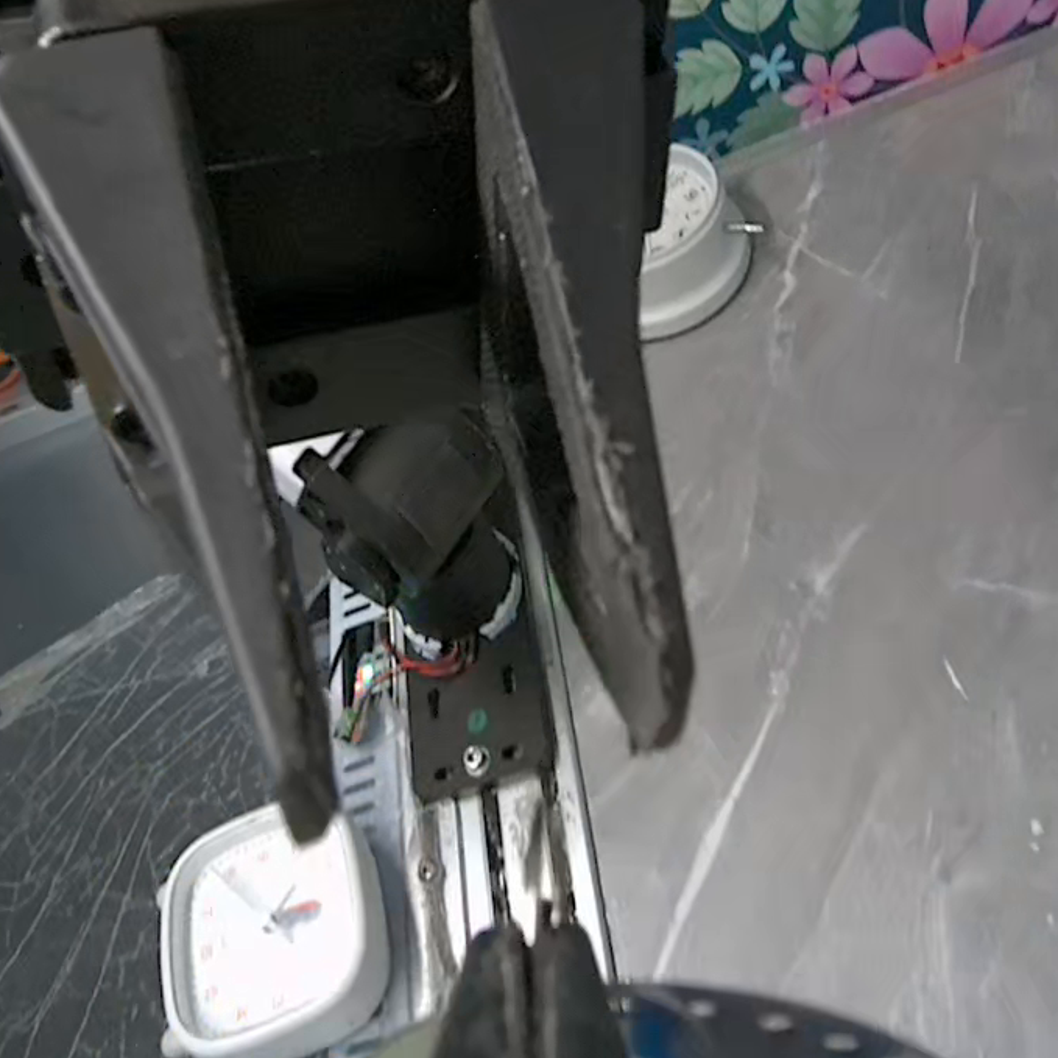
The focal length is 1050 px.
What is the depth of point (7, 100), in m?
0.110
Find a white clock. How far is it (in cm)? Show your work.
Pixel: (271, 907)
Edges: (163, 942), (386, 937)
Size in the image = √((386 − 163)² + (942 − 937)²) = 223 px
Physical size ≈ 10.1 cm
Depth = focal length × physical size ÷ size in the image = 1050 × 10.1 ÷ 223 = 47.6 cm
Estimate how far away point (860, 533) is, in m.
0.513
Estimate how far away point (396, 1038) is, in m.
0.077
